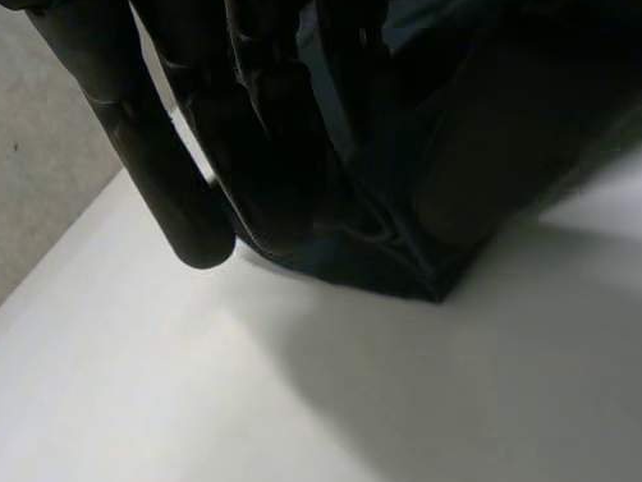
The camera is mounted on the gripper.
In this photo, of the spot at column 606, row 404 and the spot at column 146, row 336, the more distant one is the spot at column 146, row 336.
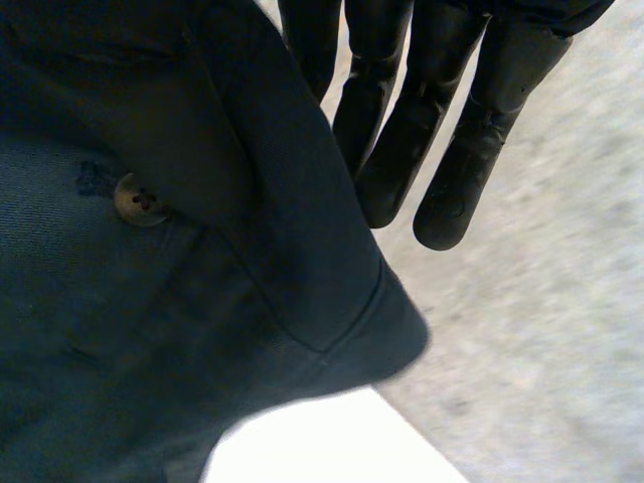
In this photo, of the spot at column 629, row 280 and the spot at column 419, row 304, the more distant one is the spot at column 419, row 304.
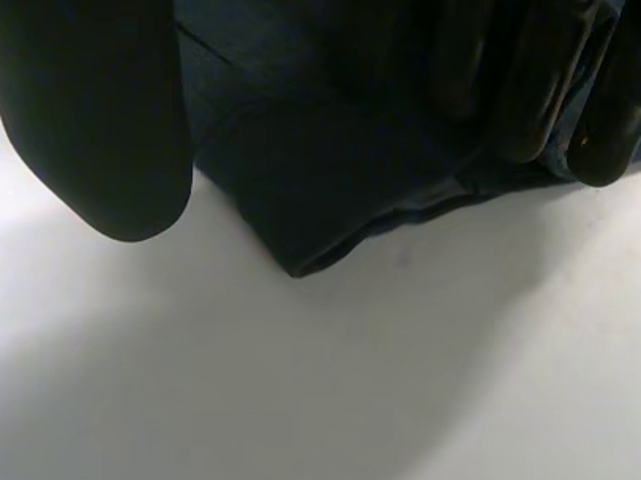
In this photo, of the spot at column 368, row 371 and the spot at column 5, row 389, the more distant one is the spot at column 368, row 371.
